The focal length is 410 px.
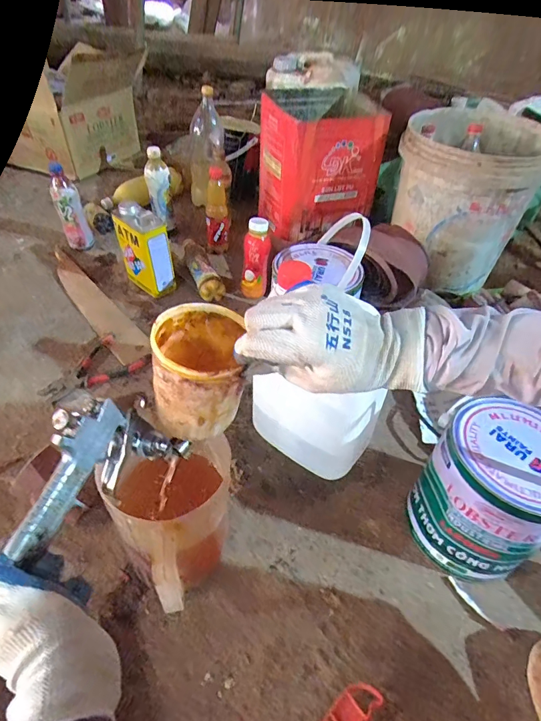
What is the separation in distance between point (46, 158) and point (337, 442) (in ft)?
4.410

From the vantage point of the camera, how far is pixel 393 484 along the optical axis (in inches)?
25.46

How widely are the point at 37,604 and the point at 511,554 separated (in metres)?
0.485

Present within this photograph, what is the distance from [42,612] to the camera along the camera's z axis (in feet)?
0.859

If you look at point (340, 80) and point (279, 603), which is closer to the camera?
point (279, 603)

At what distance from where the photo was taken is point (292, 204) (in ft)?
3.254

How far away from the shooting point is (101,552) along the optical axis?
55.7 cm

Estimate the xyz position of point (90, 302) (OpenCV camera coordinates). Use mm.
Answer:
(-409, -133, 940)

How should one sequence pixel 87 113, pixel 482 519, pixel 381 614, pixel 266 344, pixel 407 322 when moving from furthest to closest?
pixel 87 113, pixel 381 614, pixel 482 519, pixel 407 322, pixel 266 344

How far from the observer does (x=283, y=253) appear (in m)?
0.772

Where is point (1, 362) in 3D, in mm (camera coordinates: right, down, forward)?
(-520, 5, 800)

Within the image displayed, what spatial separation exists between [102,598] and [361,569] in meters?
0.334

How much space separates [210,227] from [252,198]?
298mm

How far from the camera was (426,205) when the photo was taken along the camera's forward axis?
0.897m

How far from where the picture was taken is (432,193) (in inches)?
34.14

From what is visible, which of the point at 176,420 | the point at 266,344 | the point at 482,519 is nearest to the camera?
the point at 266,344

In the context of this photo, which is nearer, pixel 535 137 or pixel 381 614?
pixel 381 614

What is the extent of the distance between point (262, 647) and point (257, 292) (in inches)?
26.95

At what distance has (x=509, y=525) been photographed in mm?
444

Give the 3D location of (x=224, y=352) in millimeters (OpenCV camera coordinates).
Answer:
(-44, -7, 394)

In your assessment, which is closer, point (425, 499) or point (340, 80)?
point (425, 499)

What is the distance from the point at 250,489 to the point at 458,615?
1.035ft

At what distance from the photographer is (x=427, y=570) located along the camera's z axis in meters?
0.557
